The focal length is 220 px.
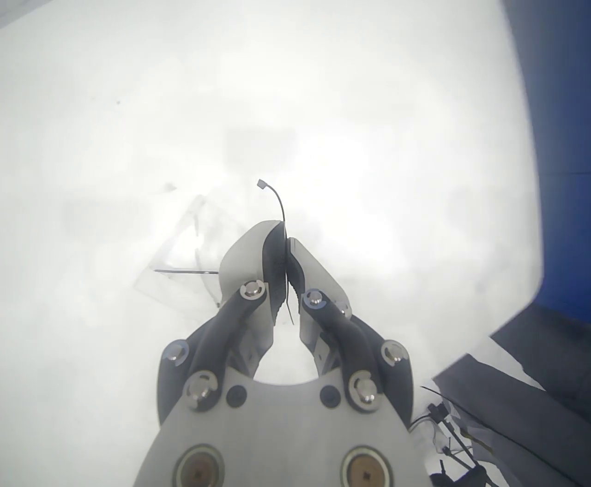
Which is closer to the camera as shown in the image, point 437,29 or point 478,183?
point 437,29

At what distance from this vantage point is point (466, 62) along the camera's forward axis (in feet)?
0.829

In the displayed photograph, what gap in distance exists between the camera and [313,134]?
8.99 inches

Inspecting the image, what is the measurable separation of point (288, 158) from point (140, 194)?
0.147m

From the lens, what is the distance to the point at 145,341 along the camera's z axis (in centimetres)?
22.5

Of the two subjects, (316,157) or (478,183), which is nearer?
(316,157)

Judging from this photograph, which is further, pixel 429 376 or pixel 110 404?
pixel 429 376

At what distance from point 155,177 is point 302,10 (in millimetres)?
215

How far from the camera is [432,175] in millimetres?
272

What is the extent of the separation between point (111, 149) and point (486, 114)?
44.3cm

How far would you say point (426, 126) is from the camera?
25.7cm

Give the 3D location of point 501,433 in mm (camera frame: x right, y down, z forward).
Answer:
(490, 437, 440)

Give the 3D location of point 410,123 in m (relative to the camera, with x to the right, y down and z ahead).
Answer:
(0.145, -0.140, 0.252)

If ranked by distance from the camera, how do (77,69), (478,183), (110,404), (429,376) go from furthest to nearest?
1. (429,376)
2. (478,183)
3. (110,404)
4. (77,69)

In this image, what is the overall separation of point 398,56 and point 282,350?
364 millimetres

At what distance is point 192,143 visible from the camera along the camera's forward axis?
7.99 inches

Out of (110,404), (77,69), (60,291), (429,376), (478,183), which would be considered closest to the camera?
(77,69)

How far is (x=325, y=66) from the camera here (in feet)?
0.712

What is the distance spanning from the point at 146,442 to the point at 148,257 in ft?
0.764

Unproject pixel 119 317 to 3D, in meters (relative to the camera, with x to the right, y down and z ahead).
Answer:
(-0.169, 0.075, 0.215)

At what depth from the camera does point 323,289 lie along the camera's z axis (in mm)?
98

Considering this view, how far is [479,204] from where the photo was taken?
0.299 meters

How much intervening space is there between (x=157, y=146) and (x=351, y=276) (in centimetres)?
24.7
